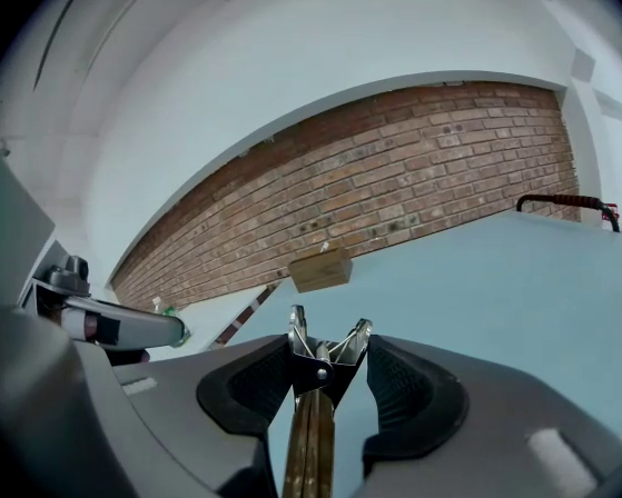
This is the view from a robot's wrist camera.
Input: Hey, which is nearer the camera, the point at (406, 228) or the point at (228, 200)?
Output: point at (406, 228)
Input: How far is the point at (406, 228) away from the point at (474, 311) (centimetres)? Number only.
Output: 51.4
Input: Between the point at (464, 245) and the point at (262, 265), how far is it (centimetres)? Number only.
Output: 89.5
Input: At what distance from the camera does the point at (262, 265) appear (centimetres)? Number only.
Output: 88.2
